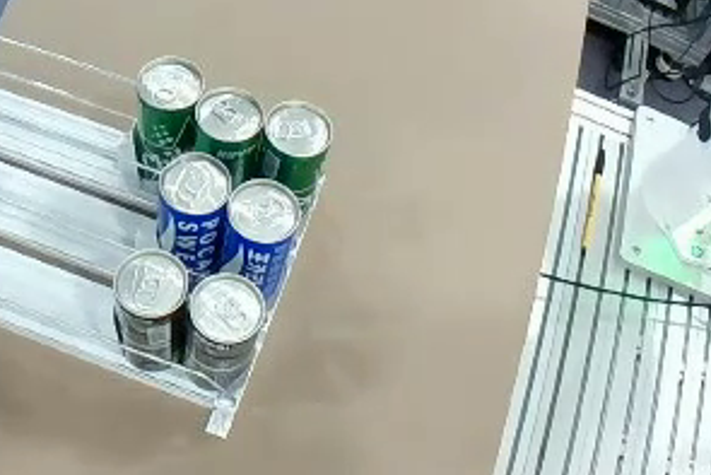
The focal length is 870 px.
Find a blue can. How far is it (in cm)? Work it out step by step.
Pixel: (194, 182)
Opposite edges: (160, 211), (222, 220)
Size in the image = √((222 − 160)² + (220 − 211)²) = 63 px
Physical size ≈ 4.4 cm
Depth = focal length × physical size / size in the image = 870 × 4.4 / 63 = 60.8 cm
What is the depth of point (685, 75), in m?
2.037
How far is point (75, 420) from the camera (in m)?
0.670
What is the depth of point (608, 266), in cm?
94.1
